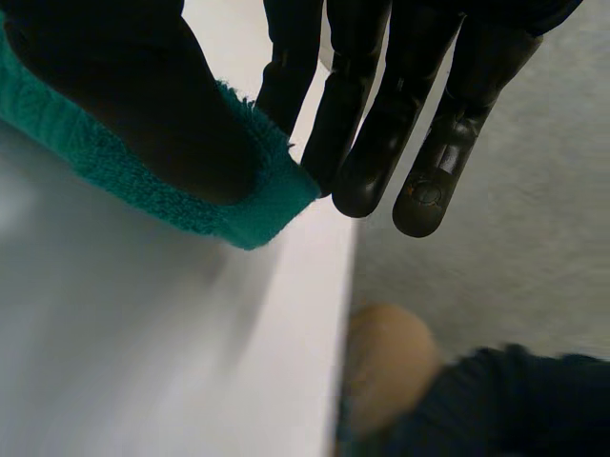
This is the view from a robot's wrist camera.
Question: In this image, which is closer: pixel (539, 167) or pixel (579, 17)?
A. pixel (579, 17) B. pixel (539, 167)
Answer: A

Question: In this image, which is closer: pixel (478, 178) or pixel (562, 124)?
A. pixel (562, 124) B. pixel (478, 178)
Answer: A

Question: In this image, which is closer: pixel (503, 229) or pixel (588, 47)?
A. pixel (588, 47) B. pixel (503, 229)
Answer: A

Question: What's the depth of pixel (500, 265) in this frame?
A. 7305 mm B. 3475 mm C. 1653 mm D. 787 mm
Answer: D

